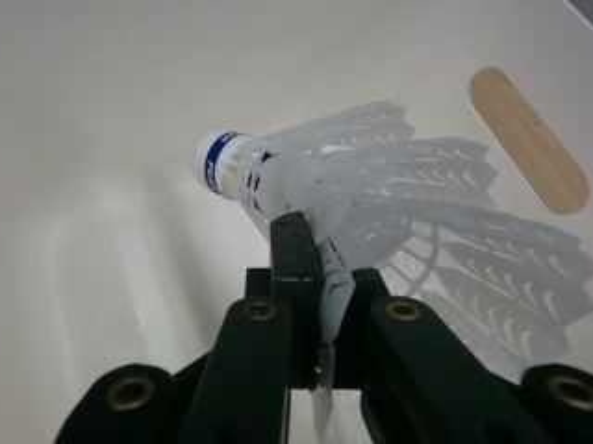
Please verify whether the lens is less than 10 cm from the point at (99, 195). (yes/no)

no

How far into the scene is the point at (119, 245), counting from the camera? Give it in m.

0.223 m

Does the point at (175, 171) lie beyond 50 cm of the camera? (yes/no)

no

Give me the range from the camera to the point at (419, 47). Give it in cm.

22.2 cm

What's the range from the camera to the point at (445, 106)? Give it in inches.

9.2 in

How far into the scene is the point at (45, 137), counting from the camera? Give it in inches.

7.1 in

